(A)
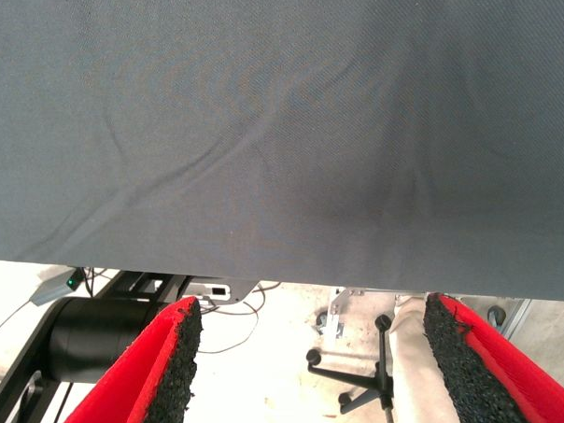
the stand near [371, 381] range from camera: 1708 mm.
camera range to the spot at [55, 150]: 193 mm.
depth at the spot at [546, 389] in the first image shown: 64 mm.
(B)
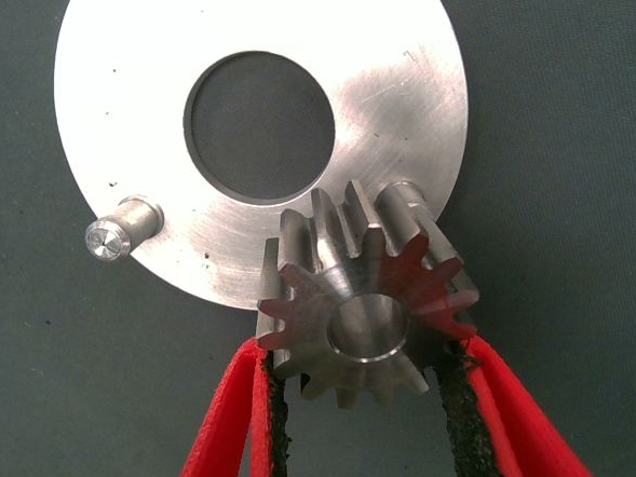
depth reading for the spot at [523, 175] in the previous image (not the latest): 187 mm.
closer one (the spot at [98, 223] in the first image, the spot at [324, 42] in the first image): The spot at [324, 42] in the first image.
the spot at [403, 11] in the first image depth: 151 mm.
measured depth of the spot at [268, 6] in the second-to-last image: 153 mm.
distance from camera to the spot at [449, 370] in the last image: 81 mm.
